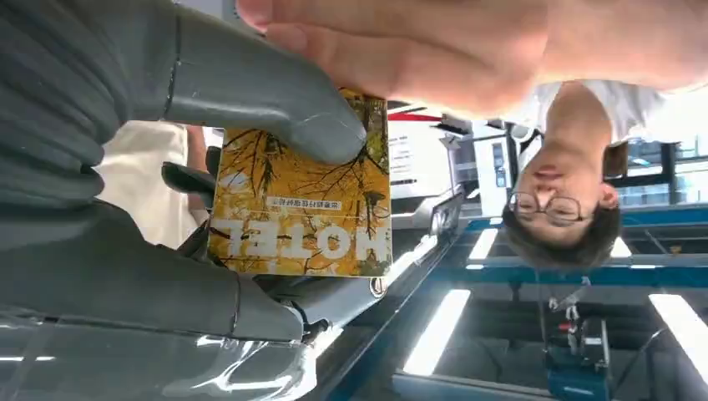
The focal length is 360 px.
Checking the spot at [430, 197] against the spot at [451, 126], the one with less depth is the spot at [451, 126].
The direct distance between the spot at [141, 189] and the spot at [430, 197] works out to 6.97 metres.
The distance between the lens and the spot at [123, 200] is 0.78 metres.
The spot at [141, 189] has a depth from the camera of 0.83 metres.
